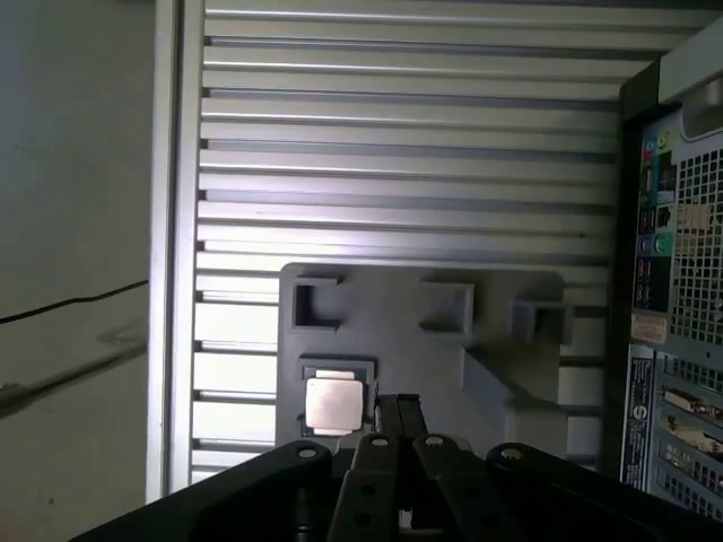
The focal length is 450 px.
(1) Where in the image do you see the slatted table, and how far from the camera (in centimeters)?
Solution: column 395, row 148, 34.5cm
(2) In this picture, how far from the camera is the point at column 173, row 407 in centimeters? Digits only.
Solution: 35.9
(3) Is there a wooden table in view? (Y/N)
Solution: N
